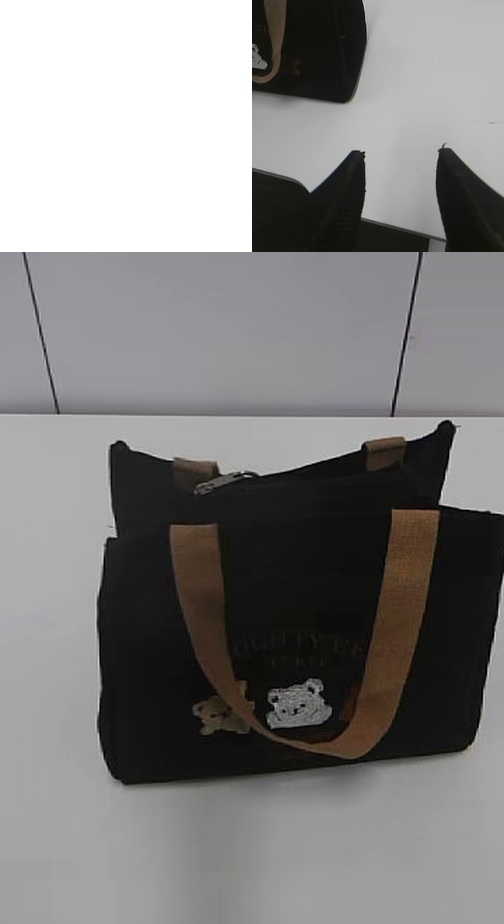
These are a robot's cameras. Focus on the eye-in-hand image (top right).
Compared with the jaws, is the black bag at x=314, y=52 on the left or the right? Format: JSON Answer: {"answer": "left"}
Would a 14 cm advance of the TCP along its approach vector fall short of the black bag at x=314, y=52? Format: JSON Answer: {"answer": true}
